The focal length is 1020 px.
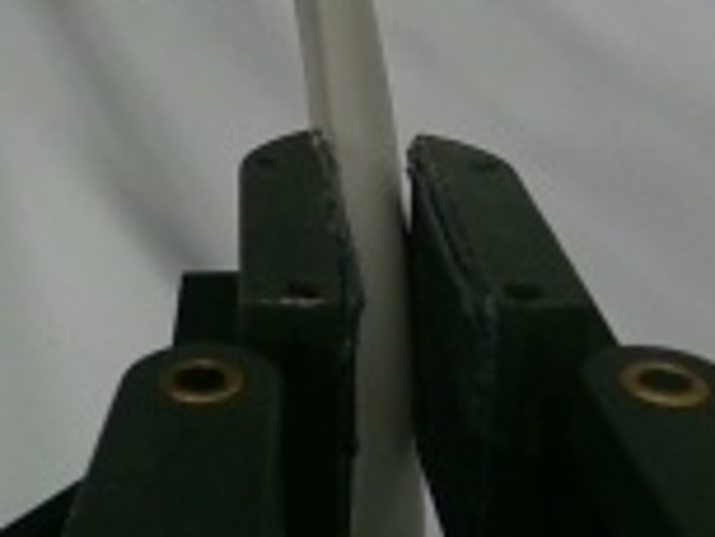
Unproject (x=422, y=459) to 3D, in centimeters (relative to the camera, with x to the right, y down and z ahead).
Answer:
(0.6, 1.7, 9.3)

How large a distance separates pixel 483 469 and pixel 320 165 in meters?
0.03

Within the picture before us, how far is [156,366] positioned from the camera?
7.3cm

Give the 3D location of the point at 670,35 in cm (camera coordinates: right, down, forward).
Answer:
(7.6, -5.7, 24.8)

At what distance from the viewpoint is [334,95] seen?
0.12 meters

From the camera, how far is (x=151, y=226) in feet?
0.79

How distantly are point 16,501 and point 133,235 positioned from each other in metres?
0.06

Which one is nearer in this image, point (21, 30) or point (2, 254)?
point (2, 254)

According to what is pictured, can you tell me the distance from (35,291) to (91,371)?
0.03 m

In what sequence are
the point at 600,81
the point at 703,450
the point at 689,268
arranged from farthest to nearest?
the point at 600,81
the point at 689,268
the point at 703,450

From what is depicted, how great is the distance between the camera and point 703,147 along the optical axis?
9.20 inches

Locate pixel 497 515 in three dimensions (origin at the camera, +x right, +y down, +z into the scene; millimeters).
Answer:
(10, 19, 81)

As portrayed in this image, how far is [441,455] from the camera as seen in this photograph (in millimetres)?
88

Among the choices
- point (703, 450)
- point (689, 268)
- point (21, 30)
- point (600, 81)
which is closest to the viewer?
point (703, 450)

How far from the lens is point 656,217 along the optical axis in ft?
0.75

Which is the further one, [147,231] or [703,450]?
[147,231]

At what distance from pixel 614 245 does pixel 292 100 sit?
85mm

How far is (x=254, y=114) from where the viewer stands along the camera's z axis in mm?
251

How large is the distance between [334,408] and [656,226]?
0.16 m

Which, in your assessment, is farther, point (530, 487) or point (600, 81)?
point (600, 81)

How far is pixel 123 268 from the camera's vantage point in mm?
235

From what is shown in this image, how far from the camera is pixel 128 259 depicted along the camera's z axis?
0.775ft

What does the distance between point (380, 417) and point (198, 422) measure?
29mm
